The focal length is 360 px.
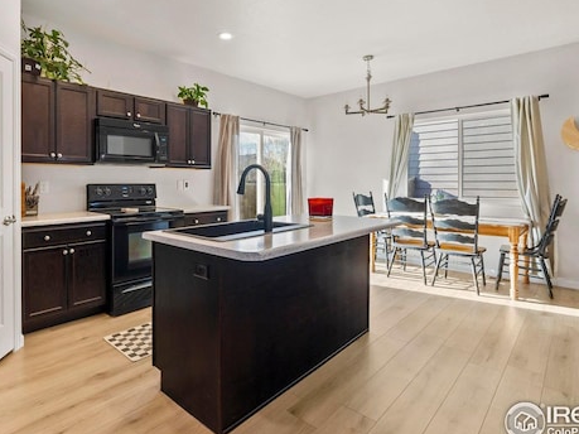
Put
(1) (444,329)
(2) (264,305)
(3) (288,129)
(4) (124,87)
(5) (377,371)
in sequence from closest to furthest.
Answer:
(2) (264,305)
(5) (377,371)
(1) (444,329)
(4) (124,87)
(3) (288,129)

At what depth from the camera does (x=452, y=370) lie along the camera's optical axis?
2508mm

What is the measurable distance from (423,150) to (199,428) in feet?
15.4

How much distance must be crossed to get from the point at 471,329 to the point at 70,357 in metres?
3.05

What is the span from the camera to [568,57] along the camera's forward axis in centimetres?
422

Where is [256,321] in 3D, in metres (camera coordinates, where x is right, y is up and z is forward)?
(-0.18, -0.54, 1.91)

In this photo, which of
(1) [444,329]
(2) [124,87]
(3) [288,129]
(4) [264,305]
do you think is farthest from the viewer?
(3) [288,129]

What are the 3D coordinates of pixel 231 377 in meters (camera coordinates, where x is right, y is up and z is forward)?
(-0.29, -0.78, 1.79)

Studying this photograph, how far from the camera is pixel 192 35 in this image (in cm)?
356

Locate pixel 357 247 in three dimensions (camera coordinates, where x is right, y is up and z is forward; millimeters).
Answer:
(502, -226, 2827)

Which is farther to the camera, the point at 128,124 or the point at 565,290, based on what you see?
the point at 565,290

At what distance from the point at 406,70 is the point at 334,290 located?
3.65 m

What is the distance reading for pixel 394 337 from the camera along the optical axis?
2968 millimetres

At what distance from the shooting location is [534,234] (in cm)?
434

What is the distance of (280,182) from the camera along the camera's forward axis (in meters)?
6.06

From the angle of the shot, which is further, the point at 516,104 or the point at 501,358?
the point at 516,104

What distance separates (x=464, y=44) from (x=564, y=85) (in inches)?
48.0

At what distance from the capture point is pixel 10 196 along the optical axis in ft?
7.70

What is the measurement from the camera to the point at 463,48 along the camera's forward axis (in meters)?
4.19

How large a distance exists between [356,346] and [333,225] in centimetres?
96

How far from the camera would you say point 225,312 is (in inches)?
67.6

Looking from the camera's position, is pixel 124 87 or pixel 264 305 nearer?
pixel 264 305

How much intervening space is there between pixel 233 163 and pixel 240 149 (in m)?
0.44
